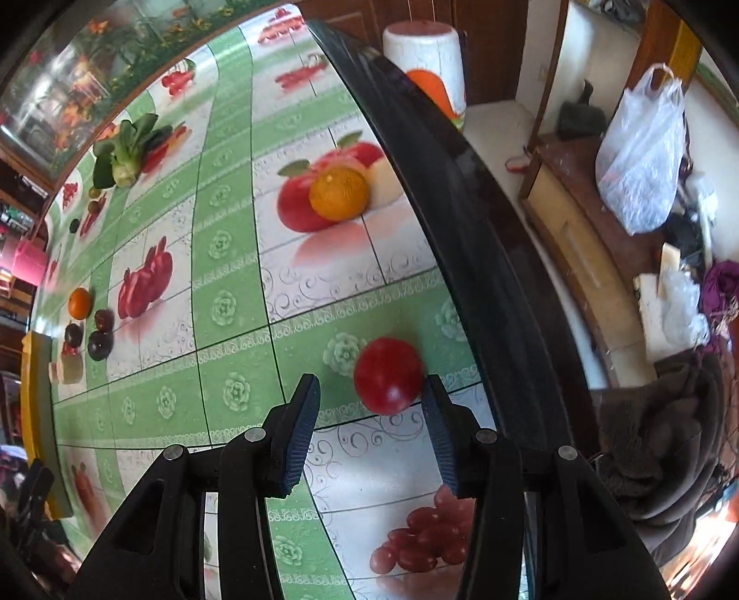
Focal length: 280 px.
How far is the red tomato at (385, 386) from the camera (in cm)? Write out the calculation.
True size ≈ 3.2 cm
Endpoints: (379, 415), (397, 338)
Size in pixels = √((397 - 379)² + (415 - 338)²) = 79 px
Depth = focal length · true size / size in pixels = 280 · 3.2 / 79 = 11.3 cm
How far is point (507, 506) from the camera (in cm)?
4.7
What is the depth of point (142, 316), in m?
0.17
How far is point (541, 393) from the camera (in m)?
0.11
